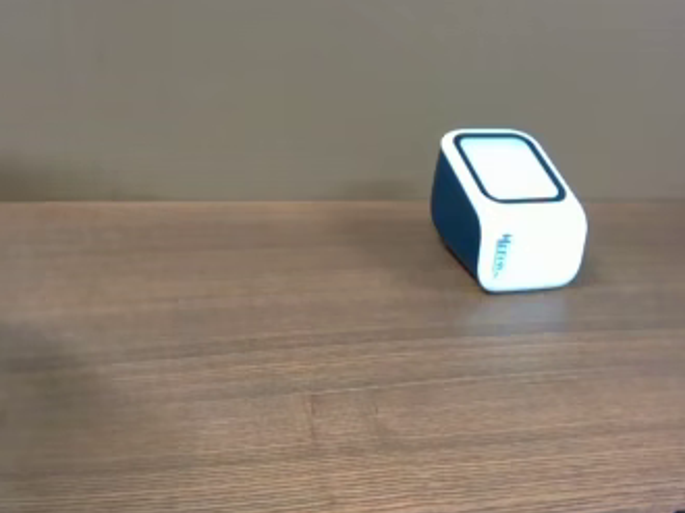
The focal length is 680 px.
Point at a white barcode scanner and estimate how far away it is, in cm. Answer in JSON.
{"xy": [507, 210], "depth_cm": 47.9}
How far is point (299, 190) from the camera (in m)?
0.618
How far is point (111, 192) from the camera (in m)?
0.589
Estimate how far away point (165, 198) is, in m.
0.601
